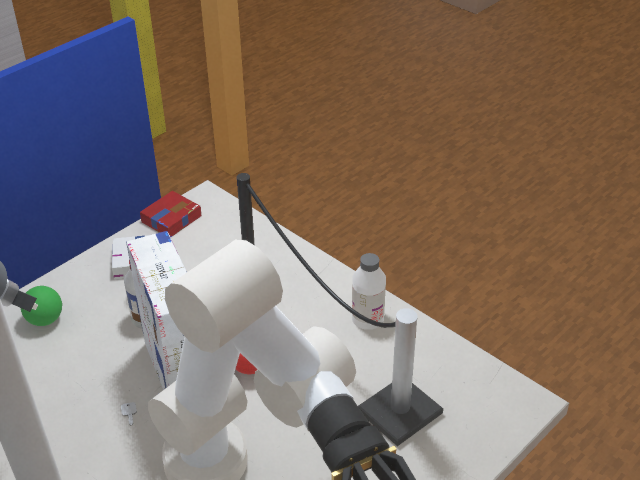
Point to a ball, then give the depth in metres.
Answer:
(45, 308), 1.540 metres

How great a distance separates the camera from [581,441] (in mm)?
2129

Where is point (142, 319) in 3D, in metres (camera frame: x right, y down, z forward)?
(-0.277, 0.124, 1.482)

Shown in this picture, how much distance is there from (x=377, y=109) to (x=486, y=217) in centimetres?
64.7

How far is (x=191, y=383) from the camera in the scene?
1.179 meters

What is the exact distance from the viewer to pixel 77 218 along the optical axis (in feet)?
6.346

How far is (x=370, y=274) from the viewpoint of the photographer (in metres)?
1.503

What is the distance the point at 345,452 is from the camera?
3.671ft

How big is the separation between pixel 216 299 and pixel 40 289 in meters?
0.632

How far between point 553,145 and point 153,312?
1995mm

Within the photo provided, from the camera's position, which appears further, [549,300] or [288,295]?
[549,300]

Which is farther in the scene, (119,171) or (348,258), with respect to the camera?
(348,258)

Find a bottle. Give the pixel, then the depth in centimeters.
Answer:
[368,291], 151.1 centimeters

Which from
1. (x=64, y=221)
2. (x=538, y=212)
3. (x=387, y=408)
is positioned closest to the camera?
(x=387, y=408)

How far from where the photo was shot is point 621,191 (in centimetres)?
282.7

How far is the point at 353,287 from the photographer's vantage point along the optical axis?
60.21 inches

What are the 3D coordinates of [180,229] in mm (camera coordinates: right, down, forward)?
(-259, -20, 1763)

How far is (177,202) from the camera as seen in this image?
178.9 centimetres

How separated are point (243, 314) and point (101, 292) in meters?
0.664
